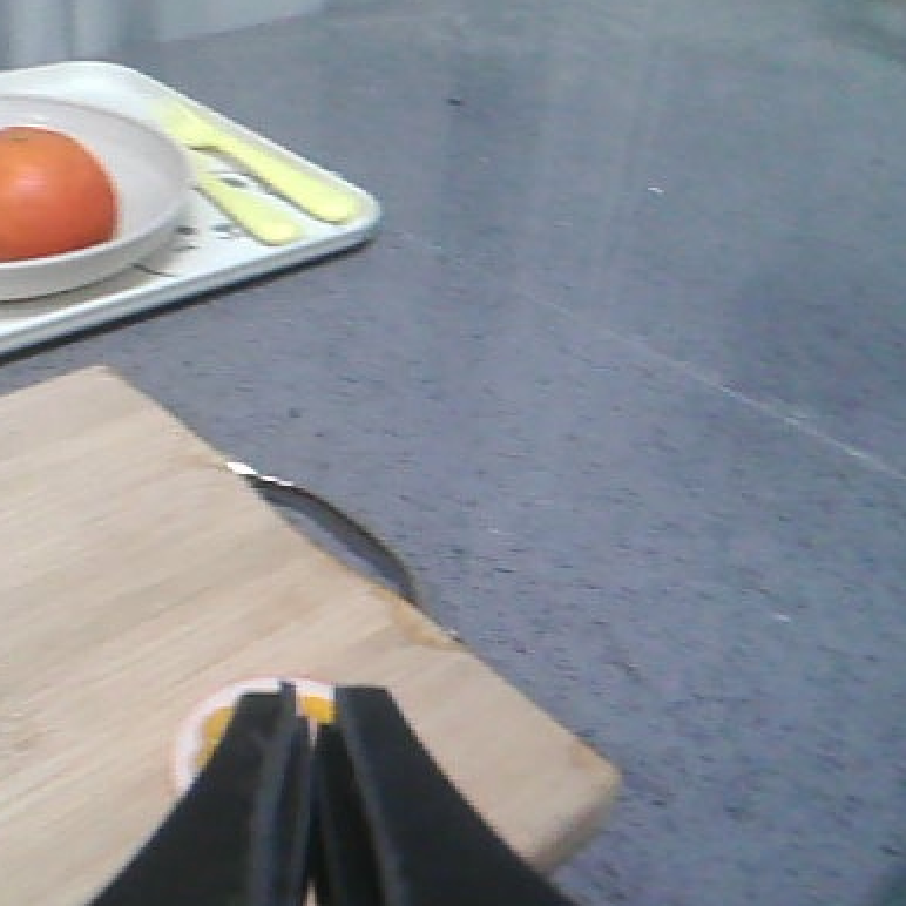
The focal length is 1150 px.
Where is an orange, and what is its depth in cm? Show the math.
Position in the image: (31, 195)
Edges: (19, 128), (37, 253)
Apparent size = sqrt((37 - 19)^2 + (253 - 128)^2) = 126 px
True size: about 5.4 cm
Distance = focal length * true size / apparent size = 1150 * 5.4 / 126 = 49.3 cm
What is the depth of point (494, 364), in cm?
47.5
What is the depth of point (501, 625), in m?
0.350
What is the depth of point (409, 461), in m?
0.417
